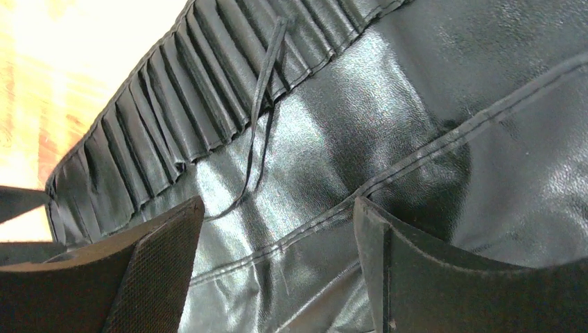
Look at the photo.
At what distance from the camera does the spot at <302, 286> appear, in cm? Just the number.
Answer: 17.1
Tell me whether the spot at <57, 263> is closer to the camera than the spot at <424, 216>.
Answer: Yes
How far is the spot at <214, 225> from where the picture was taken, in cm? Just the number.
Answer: 19.7
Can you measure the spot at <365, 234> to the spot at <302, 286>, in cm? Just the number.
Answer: 6.7
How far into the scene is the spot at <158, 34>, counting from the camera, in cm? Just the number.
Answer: 21.1
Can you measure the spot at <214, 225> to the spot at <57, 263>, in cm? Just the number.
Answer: 13.3
